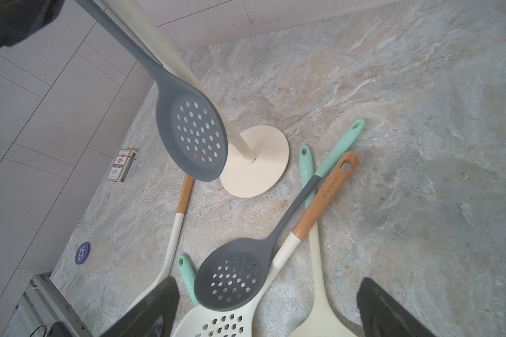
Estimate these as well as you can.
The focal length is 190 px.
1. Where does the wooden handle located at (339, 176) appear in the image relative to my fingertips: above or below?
above
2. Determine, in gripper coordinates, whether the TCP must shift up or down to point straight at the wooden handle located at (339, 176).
down
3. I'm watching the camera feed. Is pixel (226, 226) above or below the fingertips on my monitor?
above
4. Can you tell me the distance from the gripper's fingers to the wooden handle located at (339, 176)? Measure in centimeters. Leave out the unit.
18.7
